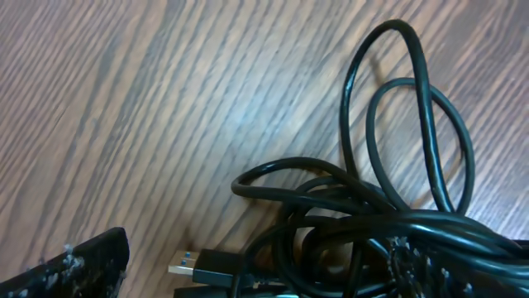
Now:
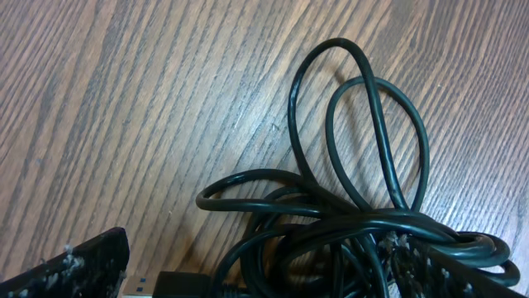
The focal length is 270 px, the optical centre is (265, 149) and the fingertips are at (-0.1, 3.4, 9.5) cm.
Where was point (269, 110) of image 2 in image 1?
[329, 91]
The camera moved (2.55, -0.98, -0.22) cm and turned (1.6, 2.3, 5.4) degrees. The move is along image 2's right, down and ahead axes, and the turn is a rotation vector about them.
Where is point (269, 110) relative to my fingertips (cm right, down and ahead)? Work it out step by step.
Match in image 1: (329, 91)
Lens distortion: small
With the camera's turn undone = (329, 91) rotated by (-1.6, -2.3, -5.4) degrees = (312, 94)
Shift in x = 312 − 269 = 43 px
Pixels from centre = 312 − 265 = 47 px
Depth = (focal length × move right − pixels from centre × move ahead) / shift = (270 × 2.55 − 47 × (-0.22)) / 43 = (688.5 − (-10.34)) / 43 = 698.84 / 43 = 16.3 cm
Right of the camera = (x − centre x) × depth / focal length = (269 − 265) × 16.3 / 270 = 0.2 cm
Down from the camera = (y − centre y) × depth / focal length = (110 − 149) × 16.3 / 270 = -2.4 cm
Offset = (right, down, depth) − fingertips = (0.2, -2.4, 16.3) − (-0.1, 3.4, 9.5) = (0.3, -5.8, 6.8) cm
Is that point where the fingertips would close? no
